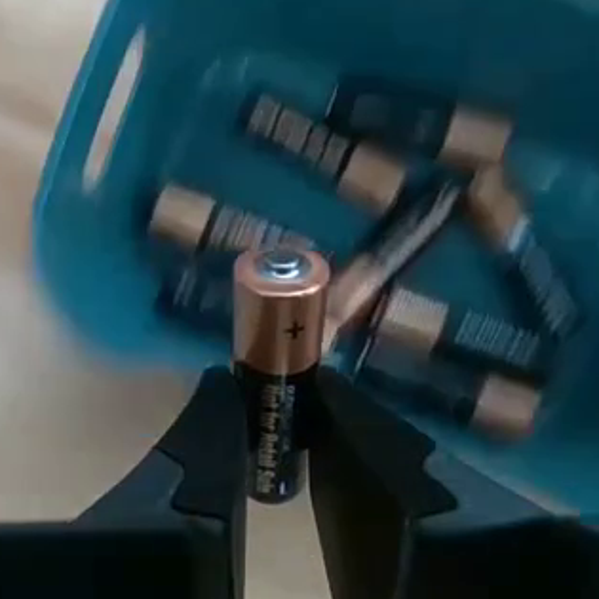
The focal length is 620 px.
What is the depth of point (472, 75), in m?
0.155
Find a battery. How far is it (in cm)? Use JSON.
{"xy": [280, 276], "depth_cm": 9.6}
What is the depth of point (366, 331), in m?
0.169
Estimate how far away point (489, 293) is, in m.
0.176
